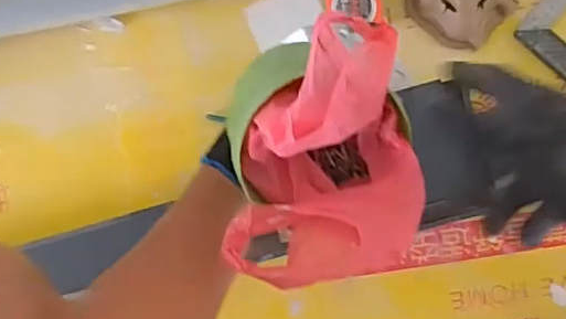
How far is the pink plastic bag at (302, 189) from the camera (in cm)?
40.4
